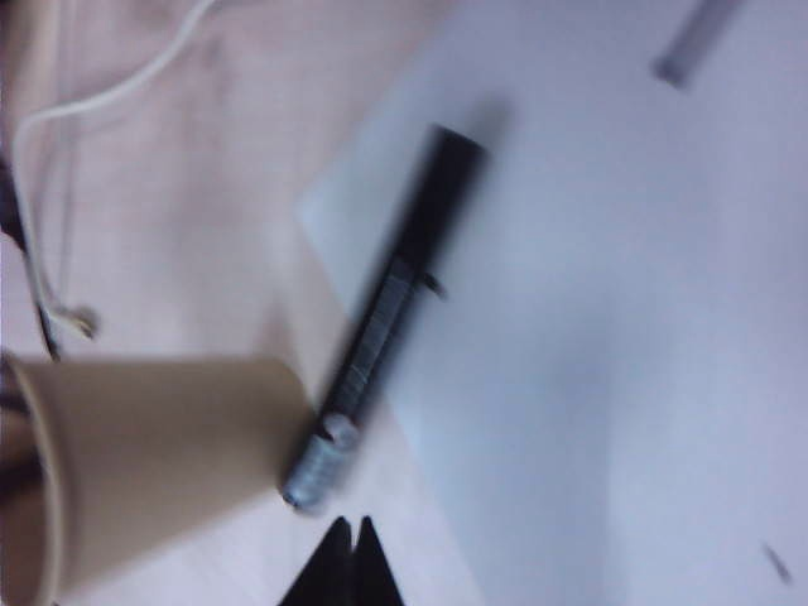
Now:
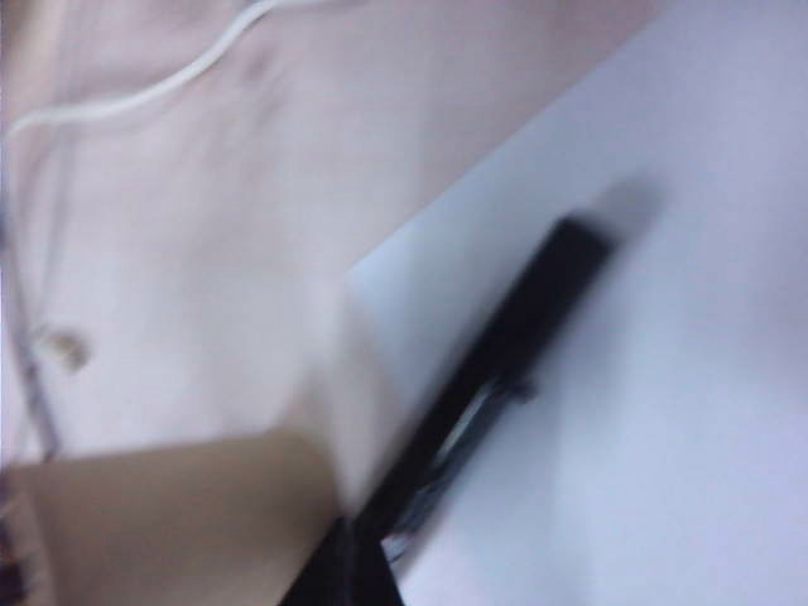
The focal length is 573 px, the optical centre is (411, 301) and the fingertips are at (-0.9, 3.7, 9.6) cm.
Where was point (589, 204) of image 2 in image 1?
[460, 121]
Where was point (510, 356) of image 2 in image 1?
[417, 253]
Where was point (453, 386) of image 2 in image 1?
[377, 285]
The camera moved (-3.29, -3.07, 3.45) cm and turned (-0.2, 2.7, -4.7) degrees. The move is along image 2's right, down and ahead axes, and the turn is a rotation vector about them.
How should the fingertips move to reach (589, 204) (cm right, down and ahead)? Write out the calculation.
In image 1: (460, 121)
Lens distortion: small
Without the rotation = (460, 121) rotated by (0.2, -2.7, 4.7) degrees = (448, 123)
Parallax in x = 448 - 589 = -141 px
Pixels from centre = 448 - 411 = 37 px
Depth = (focal length * move right - pixels from centre * move ahead) / parallax = (573 * (-3.29) - 37 * 3.45) / (-141) = (-1885.17 - 127.65) / (-141) = -2012.82 / (-141) = 14.3 cm
Right of the camera = (x - centre x) * depth / focal length = (589 - 411) * 14.3 / 573 = 4.4 cm
Down from the camera = (y - centre y) * depth / focal length = (204 - 301) * 14.3 / 573 = -2.4 cm
Offset = (right, down, depth) - fingertips = (4.4, -2.4, 14.3) - (-0.9, 3.7, 9.6) = (5.3, -6.1, 4.7) cm
Between the fingers? no
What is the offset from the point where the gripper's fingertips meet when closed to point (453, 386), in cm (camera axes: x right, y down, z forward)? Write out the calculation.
In image 1: (377, 285)
Lens distortion: small
Without the rotation = (377, 285) rotated by (0.2, -2.7, 4.7) degrees = (351, 279)
Parallax in y = 279 - 386 = -107 px
Pixels from centre = 279 - 301 = -22 px
Depth = (focal length * move down - pixels from centre * move ahead) / parallax = (573 * (-3.07) - (-22) * 3.45) / (-107) = (-1759.11 - (-75.9)) / (-107) = -1683.21 / (-107) = 15.7 cm
Right of the camera = (x - centre x) * depth / focal length = (453 - 411) * 15.7 / 573 = 1.2 cm
Down from the camera = (y - centre y) * depth / focal length = (386 - 301) * 15.7 / 573 = 2.3 cm
Offset = (right, down, depth) - fingertips = (1.2, 2.3, 15.7) - (-0.9, 3.7, 9.6) = (2.1, -1.4, 6.1) cm
Between the fingers? no
